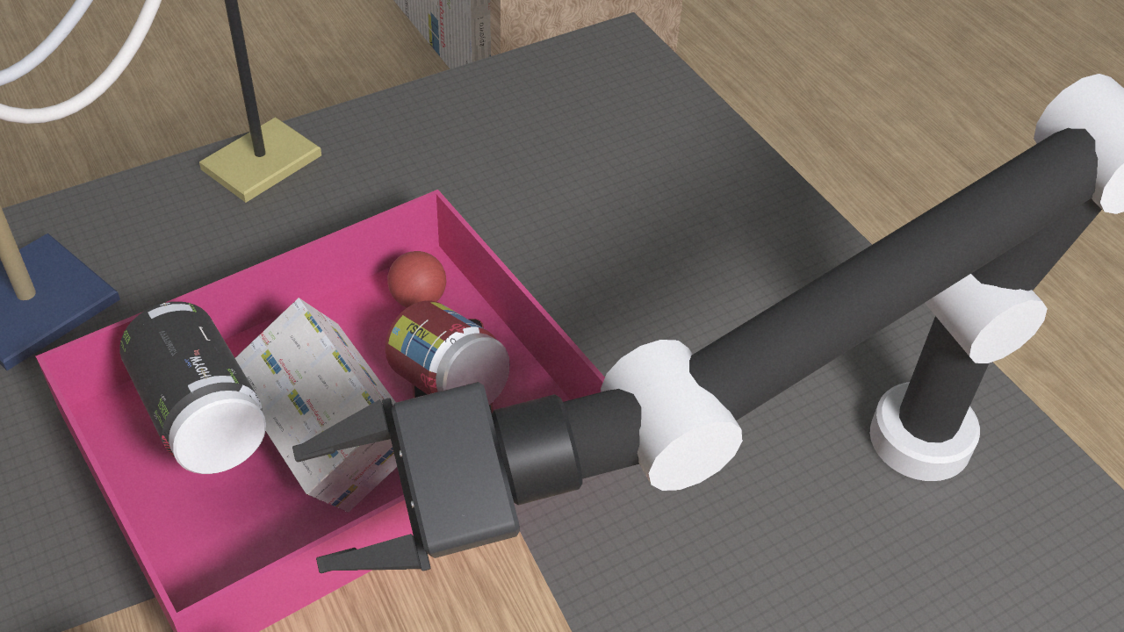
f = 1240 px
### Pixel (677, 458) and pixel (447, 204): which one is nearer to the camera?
Pixel (677, 458)

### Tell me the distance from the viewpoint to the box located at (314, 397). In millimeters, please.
Roughly 1039 mm

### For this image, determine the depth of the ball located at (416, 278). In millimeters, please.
Roughly 1176 mm

